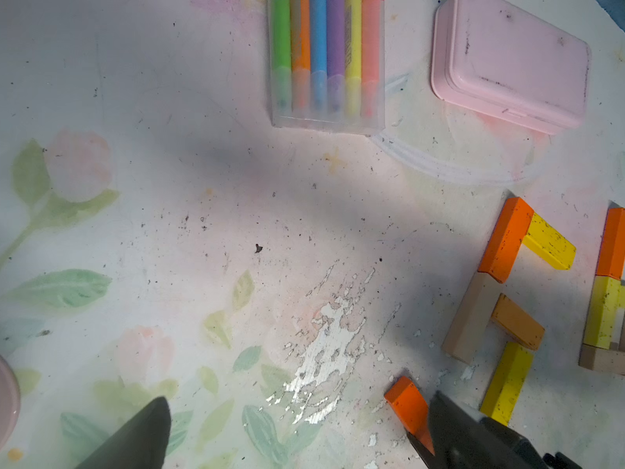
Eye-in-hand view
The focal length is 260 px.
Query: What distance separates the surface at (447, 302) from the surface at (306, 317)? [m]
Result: Approx. 0.160 meters.
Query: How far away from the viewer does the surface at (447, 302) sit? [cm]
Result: Approx. 28.5 centimeters.
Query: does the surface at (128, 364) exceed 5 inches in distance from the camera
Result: Yep.
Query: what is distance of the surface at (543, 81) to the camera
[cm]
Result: Approx. 28.5 centimeters.
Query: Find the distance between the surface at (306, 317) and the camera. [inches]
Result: Approx. 8.9 inches.
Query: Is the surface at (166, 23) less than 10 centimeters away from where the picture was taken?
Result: Nope.
